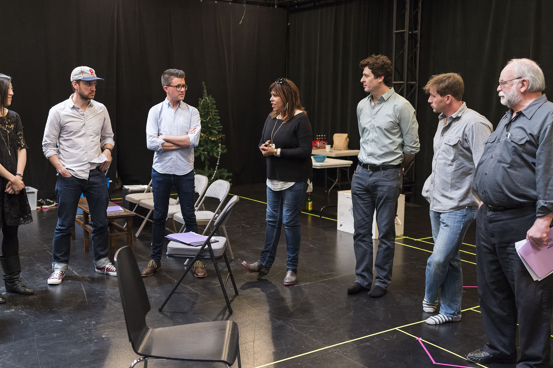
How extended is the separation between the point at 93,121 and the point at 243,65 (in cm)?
670

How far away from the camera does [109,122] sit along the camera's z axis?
455cm

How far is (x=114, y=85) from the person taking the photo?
905 centimetres

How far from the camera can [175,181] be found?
4462 mm

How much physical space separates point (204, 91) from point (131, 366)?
760cm

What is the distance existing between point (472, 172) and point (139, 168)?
7.24 m

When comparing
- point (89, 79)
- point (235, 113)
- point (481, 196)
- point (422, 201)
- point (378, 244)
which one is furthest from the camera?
point (235, 113)

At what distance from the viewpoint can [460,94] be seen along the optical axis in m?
3.35

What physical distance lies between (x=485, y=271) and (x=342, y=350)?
3.10 ft

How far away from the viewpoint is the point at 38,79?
8376 millimetres

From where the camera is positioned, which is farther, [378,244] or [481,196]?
[378,244]

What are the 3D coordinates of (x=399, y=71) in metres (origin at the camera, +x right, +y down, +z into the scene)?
(2.00, -1.83, 8.67)

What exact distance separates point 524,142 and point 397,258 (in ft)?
9.40

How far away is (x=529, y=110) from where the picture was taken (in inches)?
103

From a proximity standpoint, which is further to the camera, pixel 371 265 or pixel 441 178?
pixel 371 265

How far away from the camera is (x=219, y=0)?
10.2 metres

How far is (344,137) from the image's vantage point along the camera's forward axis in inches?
366

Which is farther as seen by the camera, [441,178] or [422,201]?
[422,201]

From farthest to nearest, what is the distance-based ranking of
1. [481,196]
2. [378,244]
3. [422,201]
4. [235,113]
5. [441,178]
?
[235,113] → [422,201] → [378,244] → [441,178] → [481,196]

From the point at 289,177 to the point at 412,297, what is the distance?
1.32m

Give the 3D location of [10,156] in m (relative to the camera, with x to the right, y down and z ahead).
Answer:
(-1.91, -0.20, 3.80)

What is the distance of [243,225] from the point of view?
6682 mm

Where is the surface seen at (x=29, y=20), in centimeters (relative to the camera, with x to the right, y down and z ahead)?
(-380, -252, 818)
